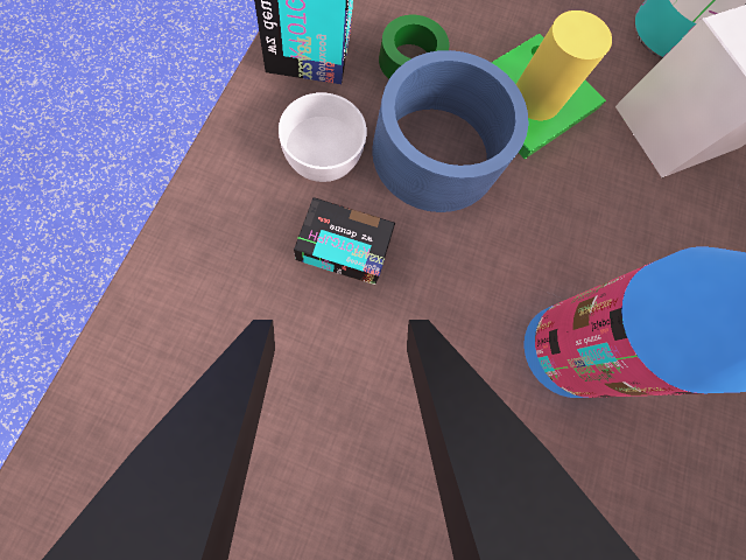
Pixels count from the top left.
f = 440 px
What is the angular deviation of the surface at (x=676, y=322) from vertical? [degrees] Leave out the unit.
28
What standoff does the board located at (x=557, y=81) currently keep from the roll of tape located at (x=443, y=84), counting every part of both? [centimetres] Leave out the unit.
0.6
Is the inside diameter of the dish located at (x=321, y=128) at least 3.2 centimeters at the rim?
Yes.
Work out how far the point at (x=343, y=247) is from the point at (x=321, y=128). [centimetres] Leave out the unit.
10.0
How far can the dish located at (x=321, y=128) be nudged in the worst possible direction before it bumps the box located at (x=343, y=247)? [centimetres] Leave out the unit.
1.9
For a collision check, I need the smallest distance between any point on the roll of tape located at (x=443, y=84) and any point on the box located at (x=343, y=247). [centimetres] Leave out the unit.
2.7
